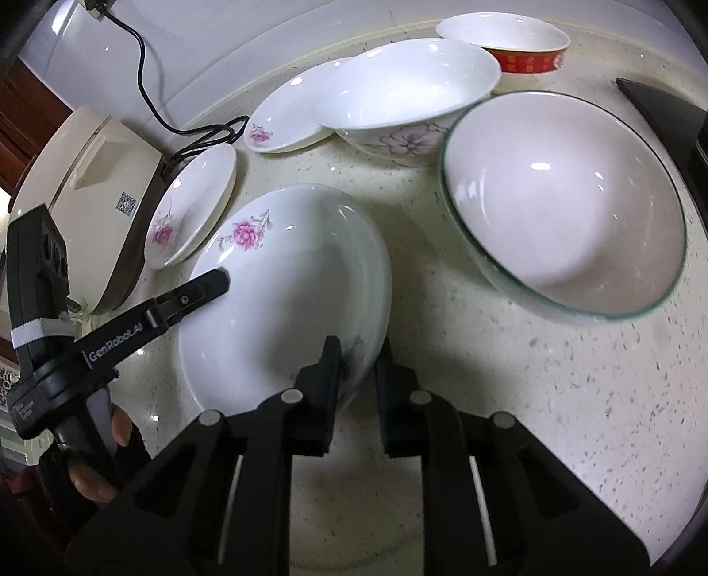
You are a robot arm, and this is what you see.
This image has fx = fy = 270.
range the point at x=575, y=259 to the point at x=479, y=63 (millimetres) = 110
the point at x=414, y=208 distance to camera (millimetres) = 142
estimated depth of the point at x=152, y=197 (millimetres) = 263
